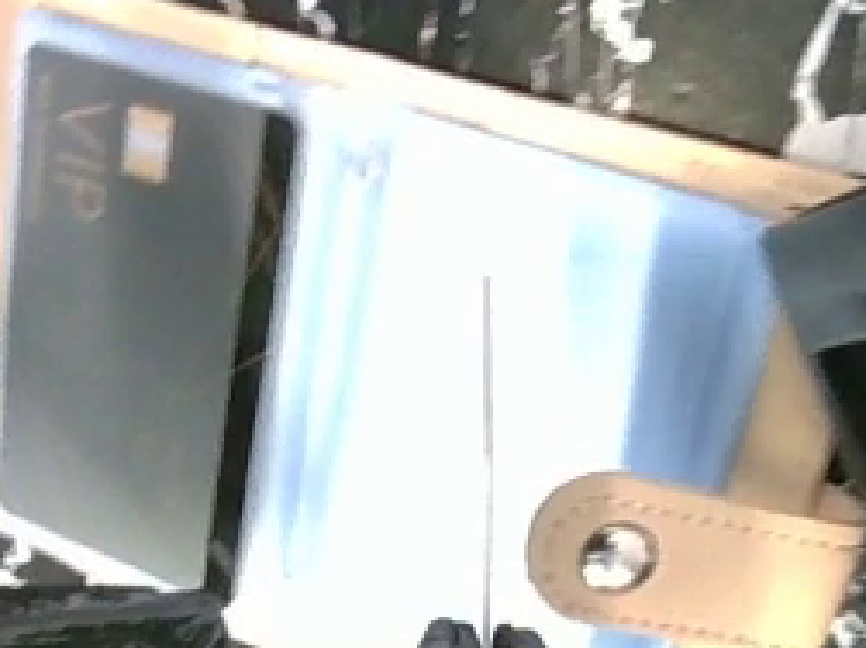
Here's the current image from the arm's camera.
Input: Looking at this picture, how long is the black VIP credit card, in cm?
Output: 8.4 centimetres
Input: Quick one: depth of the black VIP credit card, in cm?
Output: 22.0 centimetres
